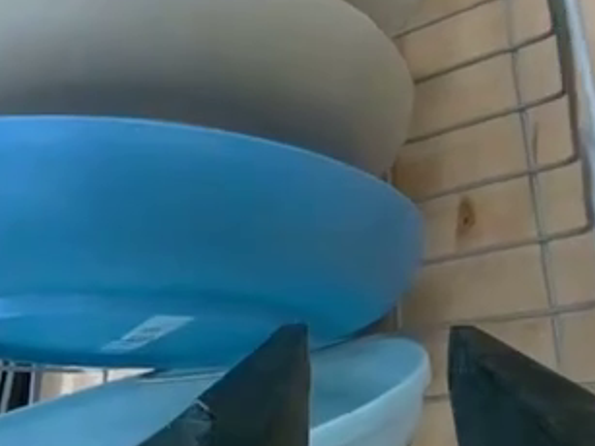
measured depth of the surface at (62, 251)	14.5 cm
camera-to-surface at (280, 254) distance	15.3 cm
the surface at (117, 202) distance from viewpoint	13.9 cm
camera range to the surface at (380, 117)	18.5 cm
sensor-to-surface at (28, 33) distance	14.8 cm
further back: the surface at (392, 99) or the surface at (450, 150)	the surface at (450, 150)
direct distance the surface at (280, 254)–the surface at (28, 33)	7.8 cm
